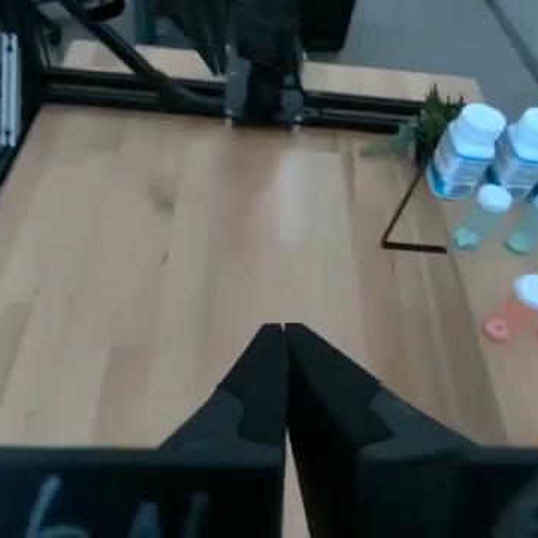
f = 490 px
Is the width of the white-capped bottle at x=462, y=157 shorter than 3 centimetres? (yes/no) No
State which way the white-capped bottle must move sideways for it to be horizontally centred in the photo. left
